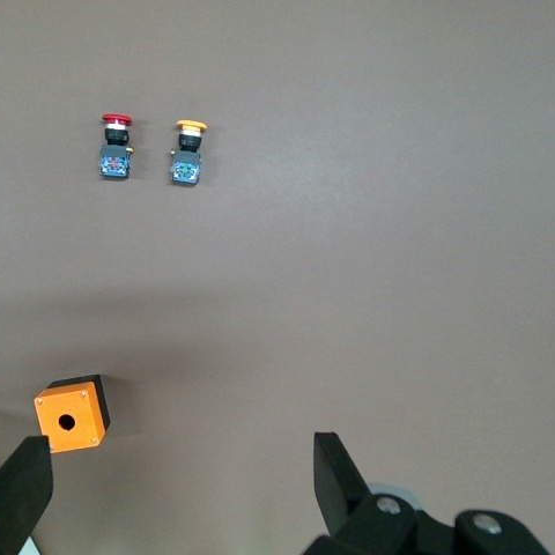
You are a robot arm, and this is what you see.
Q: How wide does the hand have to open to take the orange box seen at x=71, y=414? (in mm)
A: 86
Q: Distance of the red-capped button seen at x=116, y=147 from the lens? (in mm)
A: 568
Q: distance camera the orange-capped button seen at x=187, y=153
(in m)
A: 0.569
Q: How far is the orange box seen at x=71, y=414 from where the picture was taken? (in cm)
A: 57.5
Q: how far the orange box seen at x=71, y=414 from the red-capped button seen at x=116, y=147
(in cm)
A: 34.7
